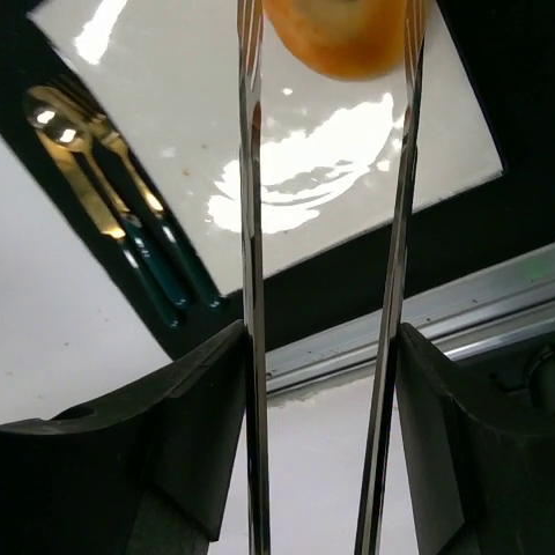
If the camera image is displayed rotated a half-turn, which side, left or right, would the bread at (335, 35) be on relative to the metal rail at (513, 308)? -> right
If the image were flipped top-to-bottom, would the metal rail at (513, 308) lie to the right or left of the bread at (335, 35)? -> right
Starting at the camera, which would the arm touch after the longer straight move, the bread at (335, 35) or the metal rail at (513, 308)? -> the metal rail
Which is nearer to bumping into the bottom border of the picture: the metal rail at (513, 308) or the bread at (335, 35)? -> the metal rail
